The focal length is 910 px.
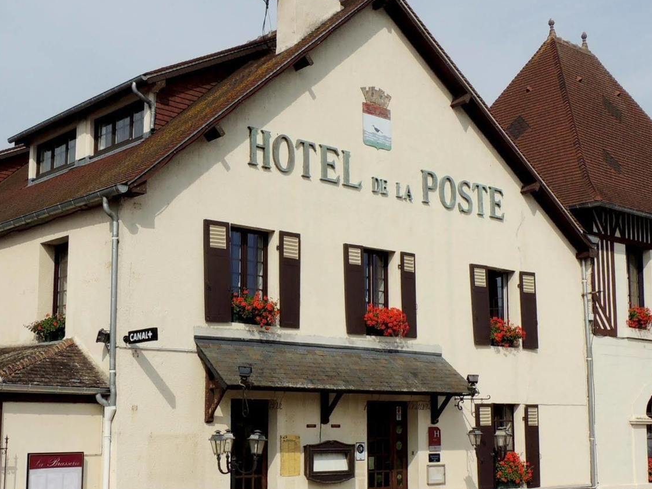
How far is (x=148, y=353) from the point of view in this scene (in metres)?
12.8

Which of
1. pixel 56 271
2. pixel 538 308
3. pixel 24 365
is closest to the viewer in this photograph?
pixel 24 365

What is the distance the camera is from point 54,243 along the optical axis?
14189 millimetres

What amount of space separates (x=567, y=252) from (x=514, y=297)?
201 centimetres

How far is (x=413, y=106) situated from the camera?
57.6ft

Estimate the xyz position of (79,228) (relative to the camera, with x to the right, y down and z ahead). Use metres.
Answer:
(-3.71, -0.25, 13.45)

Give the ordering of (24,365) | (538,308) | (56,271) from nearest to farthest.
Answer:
(24,365), (56,271), (538,308)

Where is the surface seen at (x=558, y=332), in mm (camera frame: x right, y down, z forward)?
(4815, 1841, 19448)

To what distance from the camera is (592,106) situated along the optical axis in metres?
23.8

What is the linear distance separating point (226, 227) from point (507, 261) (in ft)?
23.1

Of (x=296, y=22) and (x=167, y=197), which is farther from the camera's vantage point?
(x=296, y=22)

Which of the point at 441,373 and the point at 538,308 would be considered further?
the point at 538,308

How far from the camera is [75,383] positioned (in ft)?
39.3

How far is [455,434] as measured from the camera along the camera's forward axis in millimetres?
17057

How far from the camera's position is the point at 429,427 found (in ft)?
54.4

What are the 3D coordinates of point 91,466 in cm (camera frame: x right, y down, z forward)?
(-329, 311, 1238)

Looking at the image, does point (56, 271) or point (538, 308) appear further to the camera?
point (538, 308)

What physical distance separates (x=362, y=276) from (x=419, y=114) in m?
3.62

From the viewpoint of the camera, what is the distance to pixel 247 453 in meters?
14.5

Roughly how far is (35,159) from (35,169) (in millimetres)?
209

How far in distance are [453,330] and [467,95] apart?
454cm

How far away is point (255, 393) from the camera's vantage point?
14.1 m

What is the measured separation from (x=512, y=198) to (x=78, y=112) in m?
8.87
